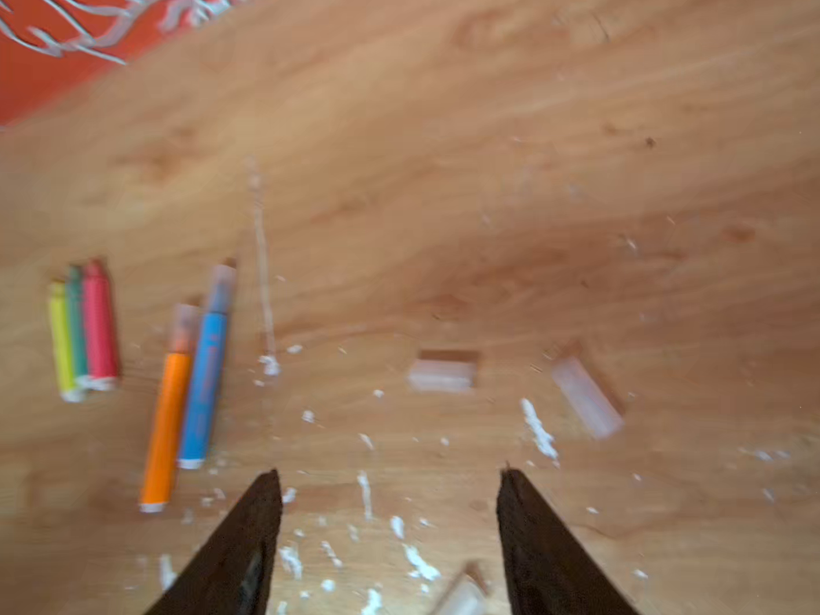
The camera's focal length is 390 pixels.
**Tallying items from right to left across the image, does the blue pen @ (212, 331) get tallied before the yellow pen @ (57, 297)?**
yes

**If I put my fingers on the left side of the yellow pen @ (57, 297), from the camera's view, are they between the yellow pen @ (57, 297) and the blue pen @ (212, 331)?**
no

**To protect a centred gripper from the orange pen @ (177, 365), on which side should a bumper pad go, left or right?**
left

